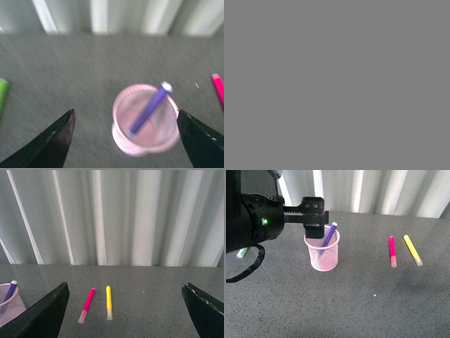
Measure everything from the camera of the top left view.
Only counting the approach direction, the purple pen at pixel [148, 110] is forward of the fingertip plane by 2.9 inches.
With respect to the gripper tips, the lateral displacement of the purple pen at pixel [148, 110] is 1.7 inches to the right.
